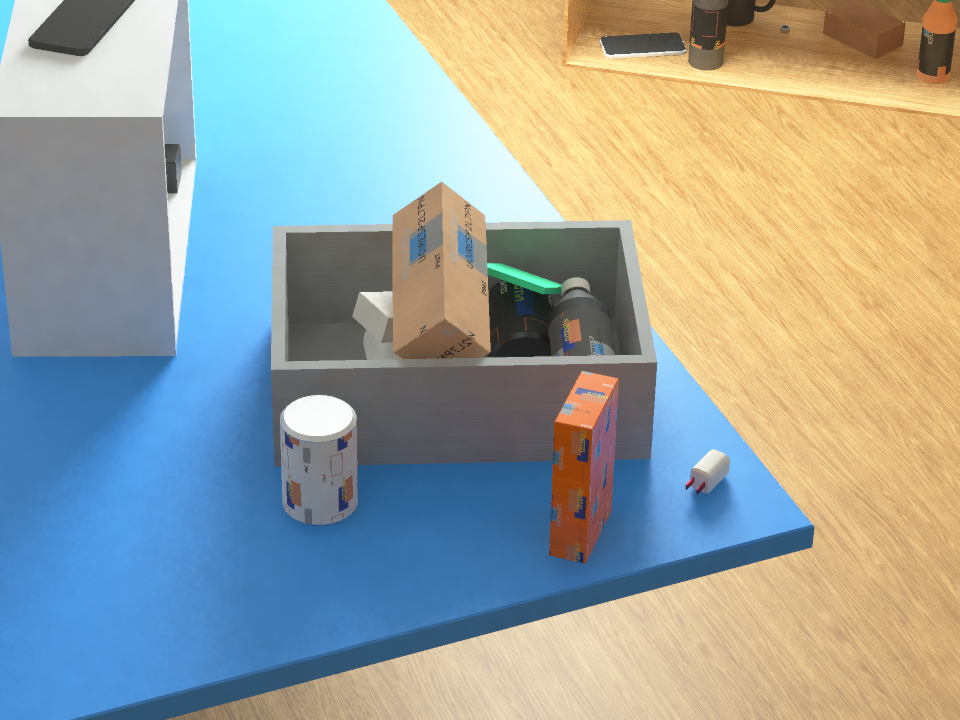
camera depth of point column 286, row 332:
2.8 m
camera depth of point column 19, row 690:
2.5 m
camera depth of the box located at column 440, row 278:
2.7 m
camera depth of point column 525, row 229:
2.9 m
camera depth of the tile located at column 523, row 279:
2.8 m
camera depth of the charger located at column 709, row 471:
2.7 m
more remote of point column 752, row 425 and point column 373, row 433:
Point column 752, row 425
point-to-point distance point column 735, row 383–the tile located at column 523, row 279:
1.1 m
